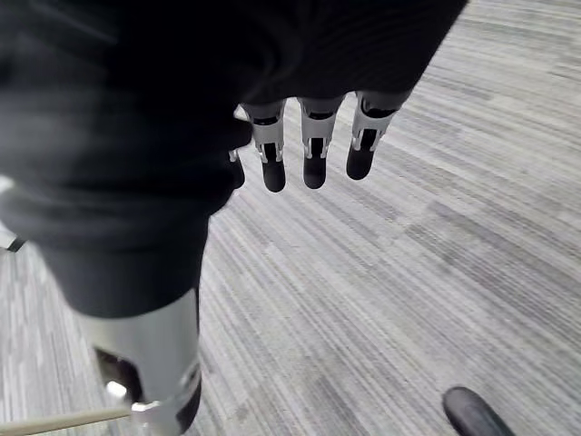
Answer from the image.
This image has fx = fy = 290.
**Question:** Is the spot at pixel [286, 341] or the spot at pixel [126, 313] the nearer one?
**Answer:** The closer one is the spot at pixel [126, 313].

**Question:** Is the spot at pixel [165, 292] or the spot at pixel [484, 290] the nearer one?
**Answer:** The closer one is the spot at pixel [165, 292].

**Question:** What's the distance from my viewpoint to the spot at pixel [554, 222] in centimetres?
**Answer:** 51.3 centimeters or so.

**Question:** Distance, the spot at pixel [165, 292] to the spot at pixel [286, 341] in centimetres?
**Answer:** Looks like 59.1 centimeters.

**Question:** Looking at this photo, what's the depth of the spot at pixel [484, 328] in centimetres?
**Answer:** It's about 48.9 centimeters away.

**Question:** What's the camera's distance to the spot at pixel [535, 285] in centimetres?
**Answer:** The camera is 48.5 centimeters from the spot at pixel [535, 285].

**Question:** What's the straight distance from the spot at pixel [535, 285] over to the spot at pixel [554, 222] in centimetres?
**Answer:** Roughly 12.7 centimeters.

